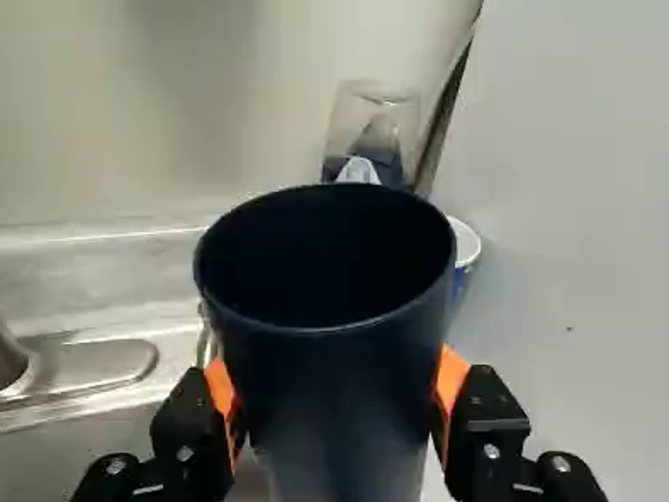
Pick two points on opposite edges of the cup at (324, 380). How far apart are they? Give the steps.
True span ≈ 5.6 cm
Edge pixels: (227, 369), (431, 394)
Span in the image = √((431 − 227)² + (394 − 369)²) = 206 px
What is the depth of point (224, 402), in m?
0.140
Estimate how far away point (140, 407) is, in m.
0.361
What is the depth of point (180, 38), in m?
0.329
